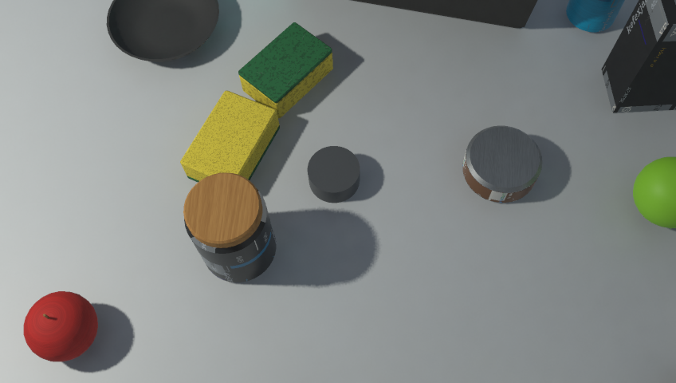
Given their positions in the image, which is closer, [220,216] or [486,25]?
[220,216]

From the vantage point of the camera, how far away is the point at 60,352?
679mm

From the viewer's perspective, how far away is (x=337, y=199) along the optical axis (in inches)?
30.95

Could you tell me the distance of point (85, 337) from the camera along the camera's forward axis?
0.690 m

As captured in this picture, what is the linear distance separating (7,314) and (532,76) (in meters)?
0.667

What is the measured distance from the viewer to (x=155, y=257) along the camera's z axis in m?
0.770

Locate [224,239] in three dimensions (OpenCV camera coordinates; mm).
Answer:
(-107, 45, 653)

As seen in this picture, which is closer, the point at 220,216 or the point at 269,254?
the point at 220,216

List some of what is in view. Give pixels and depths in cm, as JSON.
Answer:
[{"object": "jar", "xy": [230, 227], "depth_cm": 65.8}, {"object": "cylinder", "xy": [333, 174], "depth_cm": 77.8}, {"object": "sponge", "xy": [231, 139], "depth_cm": 78.7}, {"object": "bowl", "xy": [161, 27], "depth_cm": 90.2}]

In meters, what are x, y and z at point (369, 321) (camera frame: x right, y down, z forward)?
(0.033, 0.138, 0.733)

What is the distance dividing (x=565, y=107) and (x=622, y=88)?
0.067 m

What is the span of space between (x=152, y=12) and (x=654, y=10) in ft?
1.985

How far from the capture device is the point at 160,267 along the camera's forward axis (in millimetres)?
765

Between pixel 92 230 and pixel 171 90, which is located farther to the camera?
pixel 171 90

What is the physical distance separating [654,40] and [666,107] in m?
0.141

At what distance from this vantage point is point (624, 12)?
0.899 meters

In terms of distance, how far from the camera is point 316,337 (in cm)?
72.7

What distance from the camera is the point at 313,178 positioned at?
77.6cm
